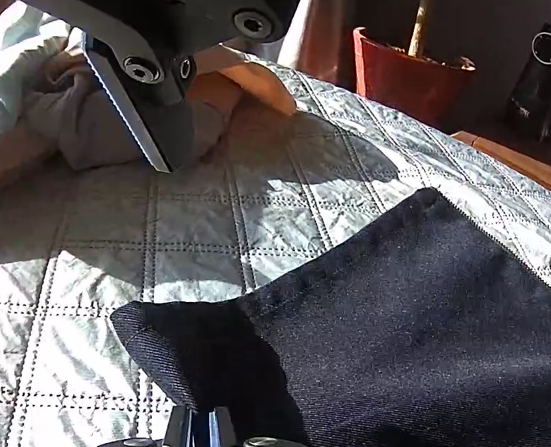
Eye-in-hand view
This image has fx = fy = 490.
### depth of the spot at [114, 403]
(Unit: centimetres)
18.0

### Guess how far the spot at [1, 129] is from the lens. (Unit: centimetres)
25.0

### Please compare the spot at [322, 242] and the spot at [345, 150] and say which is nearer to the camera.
spot at [322, 242]

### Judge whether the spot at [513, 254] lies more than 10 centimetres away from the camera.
Yes.

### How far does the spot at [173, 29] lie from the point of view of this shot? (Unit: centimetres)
9.2

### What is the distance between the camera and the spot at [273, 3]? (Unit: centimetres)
8.1

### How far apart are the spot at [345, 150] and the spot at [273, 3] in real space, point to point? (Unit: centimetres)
31.9

